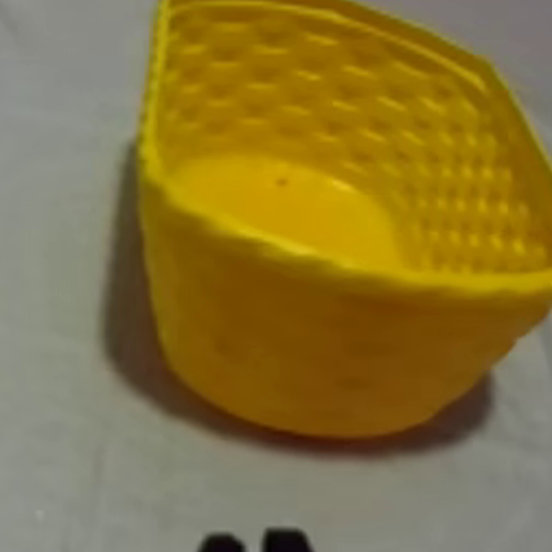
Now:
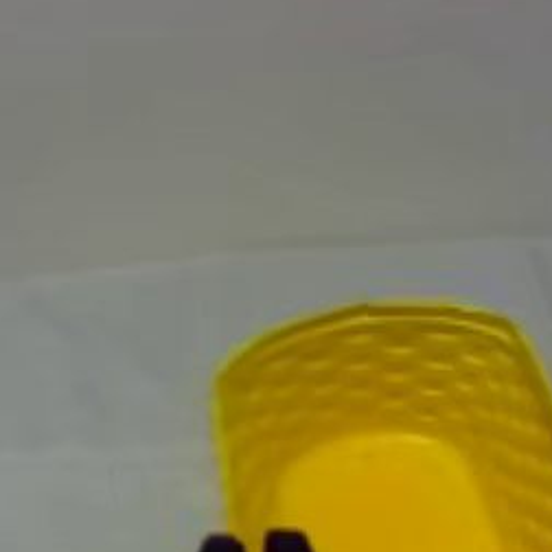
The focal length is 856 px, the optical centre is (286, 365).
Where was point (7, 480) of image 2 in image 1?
out of view
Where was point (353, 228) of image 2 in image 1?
hidden
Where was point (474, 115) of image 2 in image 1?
out of view
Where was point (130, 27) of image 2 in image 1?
out of view
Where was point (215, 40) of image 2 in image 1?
out of view
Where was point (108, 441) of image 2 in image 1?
out of view
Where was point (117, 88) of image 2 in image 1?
out of view
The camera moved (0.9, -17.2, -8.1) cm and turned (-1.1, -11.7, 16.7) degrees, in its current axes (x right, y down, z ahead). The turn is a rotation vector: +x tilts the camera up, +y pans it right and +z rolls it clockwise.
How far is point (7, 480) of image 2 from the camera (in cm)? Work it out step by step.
Same point in image 1: out of view, so can't triangulate
Estimated depth ≈ 53.2 cm
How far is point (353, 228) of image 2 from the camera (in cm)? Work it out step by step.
Same point in image 1: hidden, so can't triangulate
Estimated depth ≈ 65.9 cm
